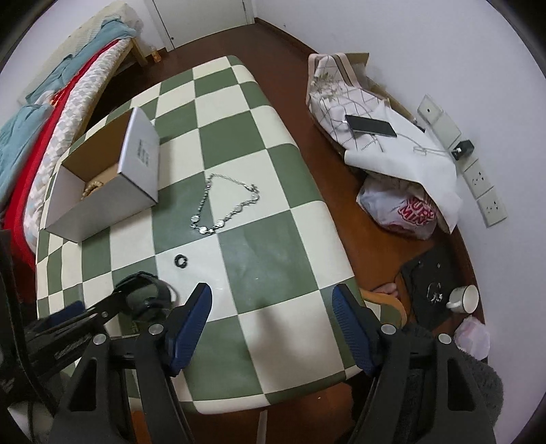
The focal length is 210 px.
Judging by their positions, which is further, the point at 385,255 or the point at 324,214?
the point at 385,255

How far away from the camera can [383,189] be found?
1.764 ft

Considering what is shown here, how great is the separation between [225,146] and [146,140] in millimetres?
104

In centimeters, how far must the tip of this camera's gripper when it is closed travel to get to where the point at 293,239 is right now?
7.3

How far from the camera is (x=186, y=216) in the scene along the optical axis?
0.694 feet

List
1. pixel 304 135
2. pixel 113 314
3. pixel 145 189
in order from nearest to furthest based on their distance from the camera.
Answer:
pixel 113 314 < pixel 145 189 < pixel 304 135

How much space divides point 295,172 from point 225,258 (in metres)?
0.112

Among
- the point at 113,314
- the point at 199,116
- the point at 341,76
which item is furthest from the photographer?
the point at 341,76

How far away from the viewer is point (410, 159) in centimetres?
41.4

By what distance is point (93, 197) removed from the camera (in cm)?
16.1

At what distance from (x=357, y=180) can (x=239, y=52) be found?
1.305 m

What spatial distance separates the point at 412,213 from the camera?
459mm

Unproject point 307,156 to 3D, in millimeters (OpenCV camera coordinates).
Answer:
(135, -284, 745)

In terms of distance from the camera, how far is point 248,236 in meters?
0.198

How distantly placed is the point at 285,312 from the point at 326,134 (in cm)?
63.0

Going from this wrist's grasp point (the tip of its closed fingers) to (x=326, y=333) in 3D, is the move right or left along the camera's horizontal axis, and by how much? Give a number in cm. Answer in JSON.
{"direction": "right", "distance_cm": 4.7}

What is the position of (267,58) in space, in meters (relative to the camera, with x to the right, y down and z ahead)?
(-0.026, -1.131, 1.026)

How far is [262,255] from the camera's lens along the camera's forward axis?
191 millimetres

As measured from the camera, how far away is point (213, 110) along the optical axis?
261 millimetres

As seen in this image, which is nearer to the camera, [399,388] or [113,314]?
[399,388]

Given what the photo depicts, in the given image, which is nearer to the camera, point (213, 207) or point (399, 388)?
point (399, 388)

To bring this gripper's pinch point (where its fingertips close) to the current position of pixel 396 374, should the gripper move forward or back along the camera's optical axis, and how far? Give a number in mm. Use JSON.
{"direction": "back", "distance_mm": 82}

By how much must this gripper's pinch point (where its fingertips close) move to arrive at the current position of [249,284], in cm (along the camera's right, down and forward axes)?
(-2.1, 1.0, 5.5)

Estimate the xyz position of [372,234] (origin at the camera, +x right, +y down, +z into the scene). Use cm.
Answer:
(32.3, 0.7, 62.2)

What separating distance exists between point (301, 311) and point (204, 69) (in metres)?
0.447

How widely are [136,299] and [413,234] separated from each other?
0.696 meters

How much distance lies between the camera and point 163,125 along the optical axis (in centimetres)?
26.6
